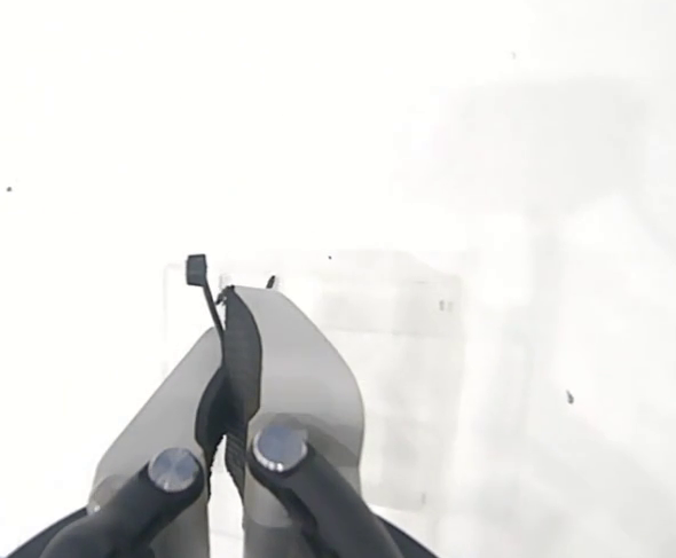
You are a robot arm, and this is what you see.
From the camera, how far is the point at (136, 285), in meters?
0.217
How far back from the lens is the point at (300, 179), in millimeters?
199
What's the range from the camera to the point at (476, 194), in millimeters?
186
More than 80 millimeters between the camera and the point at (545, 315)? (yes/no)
Yes.
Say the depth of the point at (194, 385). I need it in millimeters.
103
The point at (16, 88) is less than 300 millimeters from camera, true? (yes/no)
Yes.
